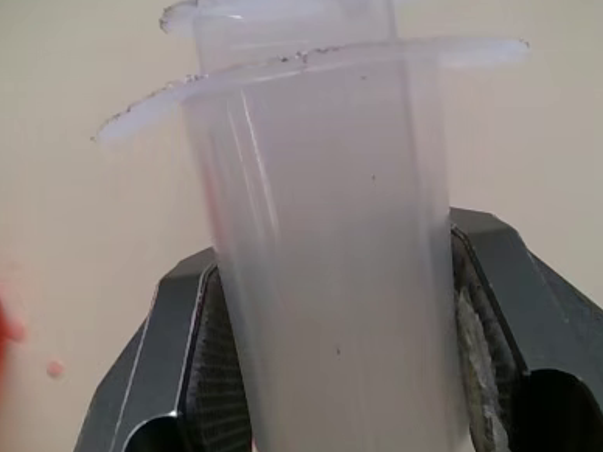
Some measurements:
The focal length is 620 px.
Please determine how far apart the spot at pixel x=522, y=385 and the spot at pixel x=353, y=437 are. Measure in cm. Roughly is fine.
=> About 3 centimeters, straight-line.
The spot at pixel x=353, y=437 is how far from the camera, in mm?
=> Depth: 80 millimeters.
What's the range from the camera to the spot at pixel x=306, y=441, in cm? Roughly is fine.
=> 8 centimeters or so.
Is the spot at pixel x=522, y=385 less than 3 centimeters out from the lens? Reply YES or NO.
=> NO
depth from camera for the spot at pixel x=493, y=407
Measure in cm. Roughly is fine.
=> Somewhere near 7 centimeters.
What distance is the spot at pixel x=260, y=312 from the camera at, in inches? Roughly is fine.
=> 3 inches, roughly.
